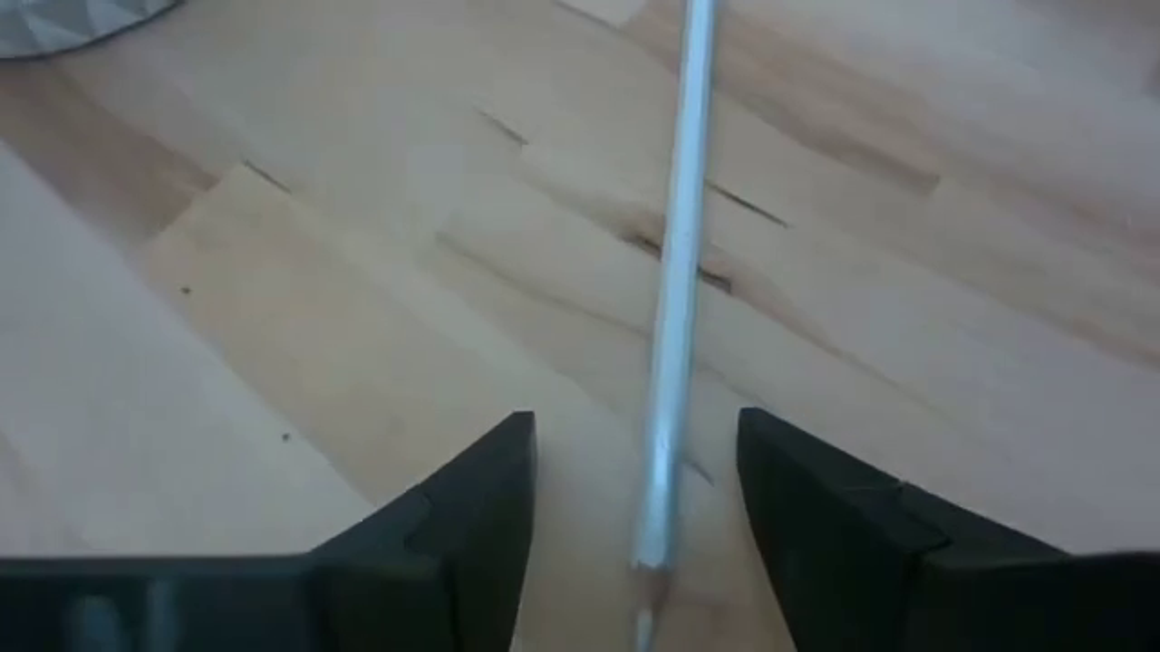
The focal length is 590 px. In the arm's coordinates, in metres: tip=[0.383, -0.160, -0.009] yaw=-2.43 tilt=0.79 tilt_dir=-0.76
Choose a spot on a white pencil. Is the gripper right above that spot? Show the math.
White pencil: pixel (671, 310)
Spot straight below the gripper: (639, 433)
Error right in the picture ~ 0.007 m
Error up in the picture ~ 0.025 m
Picture right, in the arm's axes = (cos(yaw), sin(yaw)) = (cos(-2.43), sin(-2.43)) = (-0.757, -0.653)
Picture up, in the arm's axes = (-sin(yaw), cos(yaw)) = (0.653, -0.757)
Move = error right * picture right + error up * picture up = 0.007 * (-0.757, -0.653) + 0.025 * (0.653, -0.757) = (0.011, -0.023) m
Target = tip + move = (0.383, -0.160) + (0.011, -0.023) = (0.394, -0.183) m
Length of the move = sqrt(0.011**2 + (-0.023)**2) = 0.025 m
Lined up (within 0.02 m)? 0.025 >= 0.02, so no
